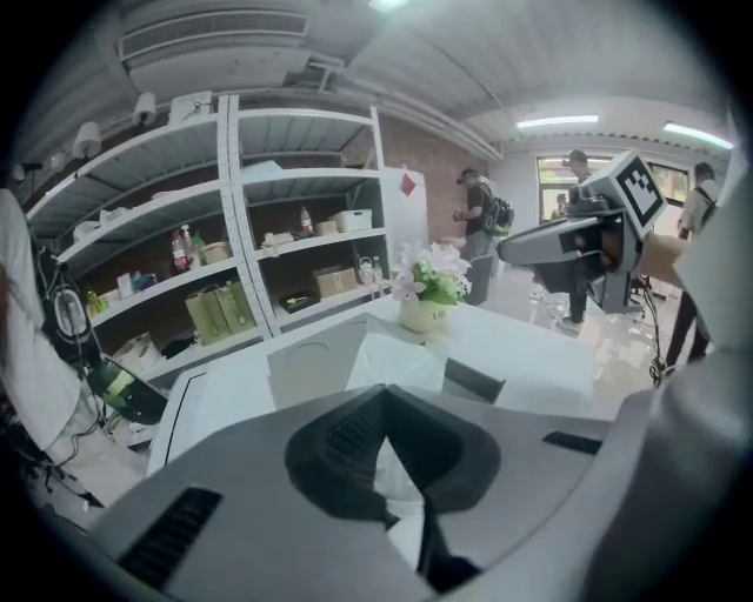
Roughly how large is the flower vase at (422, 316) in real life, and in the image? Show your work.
True span ≈ 10.9 cm
Endpoints: (400, 316), (446, 316)
Apparent span = 446 − 400 = 46 px
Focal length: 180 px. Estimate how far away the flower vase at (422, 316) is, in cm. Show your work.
Distance from the camera = focal length × true span ÷ apparent span = 180 × 10.9 ÷ 46 = 42.7 cm
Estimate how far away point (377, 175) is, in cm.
113.1
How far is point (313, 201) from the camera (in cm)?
150.0
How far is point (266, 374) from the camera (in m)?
0.33
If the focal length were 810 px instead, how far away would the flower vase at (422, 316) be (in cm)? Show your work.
Distance from the camera = focal length × true span ÷ apparent span = 810 × 10.9 ÷ 46 = 191.9 cm
